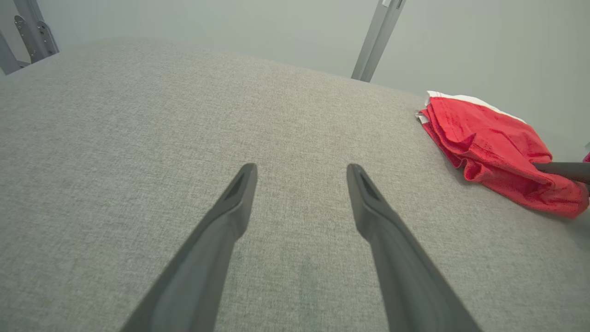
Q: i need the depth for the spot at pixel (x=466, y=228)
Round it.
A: Along the camera's viewing axis, the spot at pixel (x=466, y=228) is 0.19 m out.
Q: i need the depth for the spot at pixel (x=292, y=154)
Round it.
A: Along the camera's viewing axis, the spot at pixel (x=292, y=154) is 0.21 m out.
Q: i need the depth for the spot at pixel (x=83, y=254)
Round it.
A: Along the camera's viewing axis, the spot at pixel (x=83, y=254) is 0.12 m out.
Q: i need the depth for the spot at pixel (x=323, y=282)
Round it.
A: Along the camera's viewing axis, the spot at pixel (x=323, y=282) is 0.14 m out.
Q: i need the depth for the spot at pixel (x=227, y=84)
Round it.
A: Along the camera's viewing axis, the spot at pixel (x=227, y=84) is 0.28 m out.
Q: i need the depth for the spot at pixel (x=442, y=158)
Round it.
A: Along the camera's viewing axis, the spot at pixel (x=442, y=158) is 0.25 m out.
